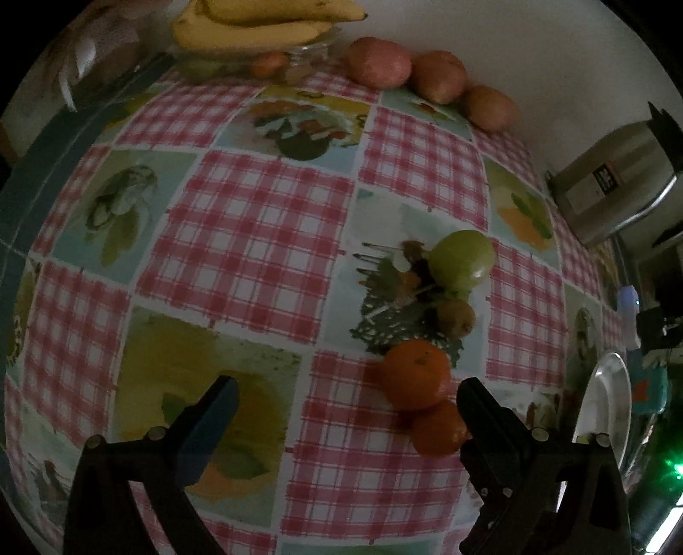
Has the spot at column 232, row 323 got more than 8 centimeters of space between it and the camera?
Yes.
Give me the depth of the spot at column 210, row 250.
~14.7 centimeters.
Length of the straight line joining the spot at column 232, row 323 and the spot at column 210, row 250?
~4.9 centimeters.
